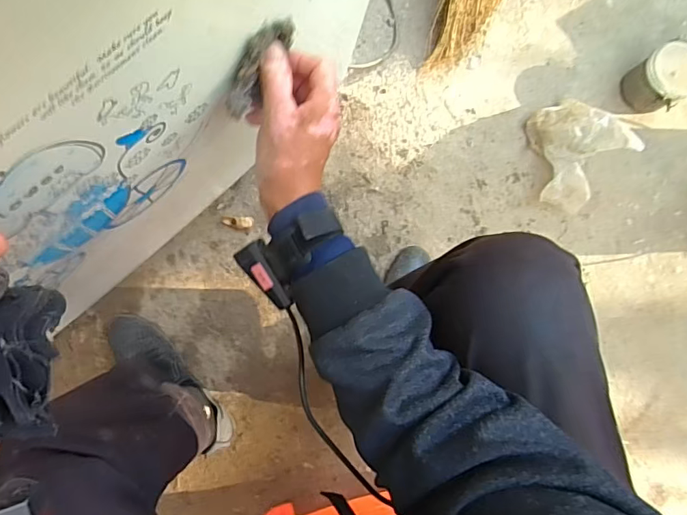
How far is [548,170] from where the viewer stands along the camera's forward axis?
3.070ft

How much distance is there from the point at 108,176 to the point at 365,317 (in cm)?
24.2

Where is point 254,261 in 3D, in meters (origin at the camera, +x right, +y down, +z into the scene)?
(-0.083, 0.004, 0.441)

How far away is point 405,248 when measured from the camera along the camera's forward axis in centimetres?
89.5

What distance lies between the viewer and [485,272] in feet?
1.241

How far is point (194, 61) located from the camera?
355mm

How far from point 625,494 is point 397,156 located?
723mm

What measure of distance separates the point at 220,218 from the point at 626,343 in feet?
2.527

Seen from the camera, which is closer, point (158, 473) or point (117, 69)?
point (117, 69)

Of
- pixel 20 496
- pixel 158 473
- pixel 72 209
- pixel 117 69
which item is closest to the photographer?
pixel 20 496

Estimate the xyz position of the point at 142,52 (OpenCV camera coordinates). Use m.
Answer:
(-0.127, -0.130, 0.297)

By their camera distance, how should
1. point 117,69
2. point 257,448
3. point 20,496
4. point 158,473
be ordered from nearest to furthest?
point 20,496, point 117,69, point 158,473, point 257,448

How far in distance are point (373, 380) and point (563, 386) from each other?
5.28 inches

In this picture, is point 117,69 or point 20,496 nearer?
point 20,496

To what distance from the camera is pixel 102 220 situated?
1.494 ft

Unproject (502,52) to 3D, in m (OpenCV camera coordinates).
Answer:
(0.310, -0.403, 0.976)

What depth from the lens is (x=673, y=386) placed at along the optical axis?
1.005 meters

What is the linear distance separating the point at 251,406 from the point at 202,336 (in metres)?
0.154

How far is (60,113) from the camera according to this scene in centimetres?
28.2

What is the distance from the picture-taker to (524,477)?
11.69 inches

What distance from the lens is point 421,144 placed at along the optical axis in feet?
3.065

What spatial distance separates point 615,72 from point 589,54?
6.3 centimetres

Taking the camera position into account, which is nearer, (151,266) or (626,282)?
(151,266)
